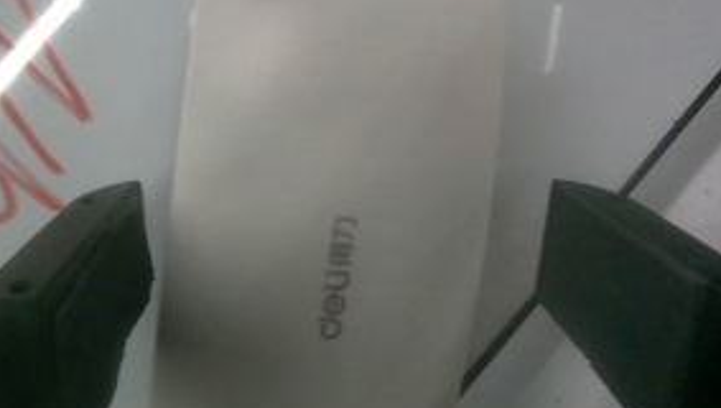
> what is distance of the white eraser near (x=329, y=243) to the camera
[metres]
0.085
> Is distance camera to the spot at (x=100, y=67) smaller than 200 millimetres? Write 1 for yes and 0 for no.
1
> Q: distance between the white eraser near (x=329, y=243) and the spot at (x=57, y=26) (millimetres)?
73
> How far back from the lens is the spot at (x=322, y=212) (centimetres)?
8.4
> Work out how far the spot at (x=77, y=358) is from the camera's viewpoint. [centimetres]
6.5
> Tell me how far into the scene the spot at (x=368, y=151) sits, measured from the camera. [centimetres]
8.5
